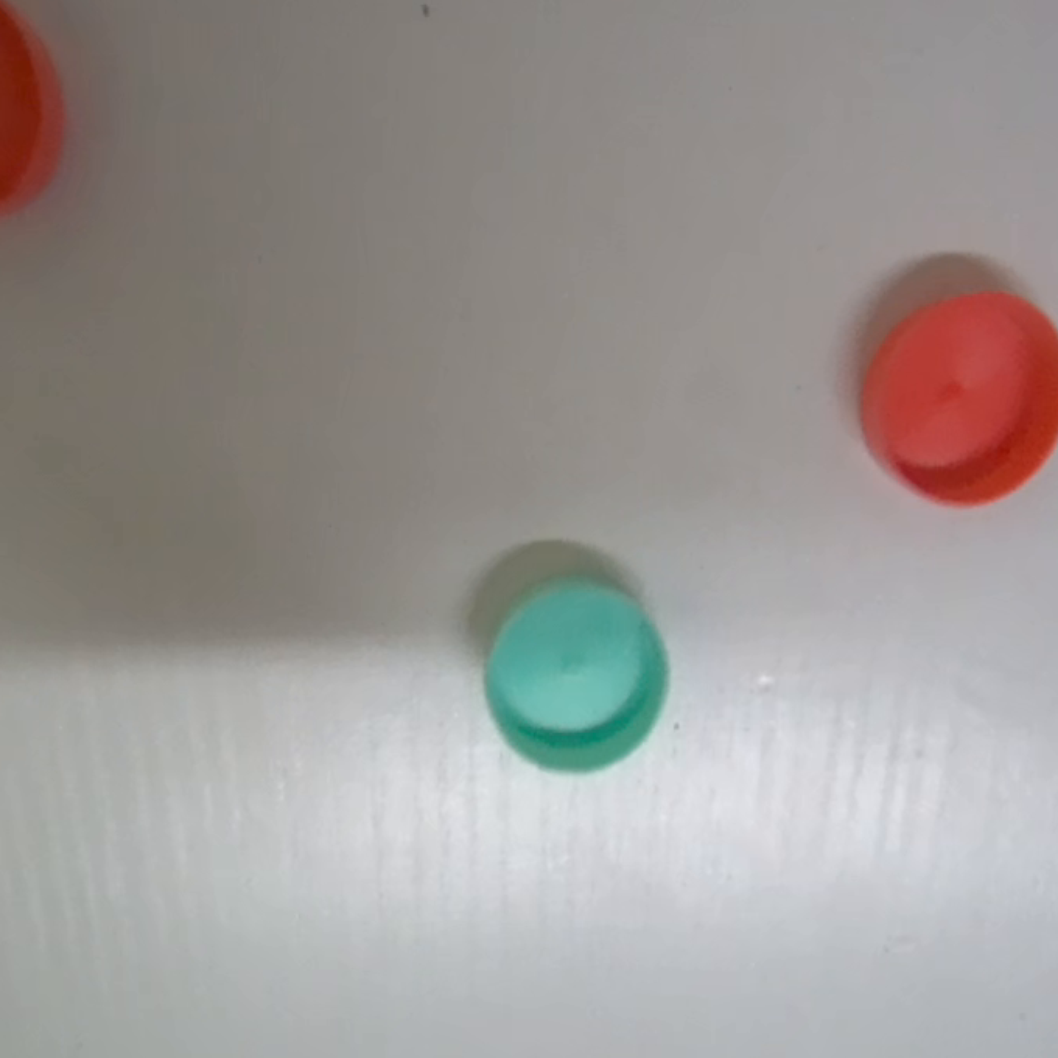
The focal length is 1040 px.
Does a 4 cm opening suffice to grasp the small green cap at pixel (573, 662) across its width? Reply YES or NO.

YES

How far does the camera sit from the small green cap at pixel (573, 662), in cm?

The small green cap at pixel (573, 662) sits about 15.2 cm away.

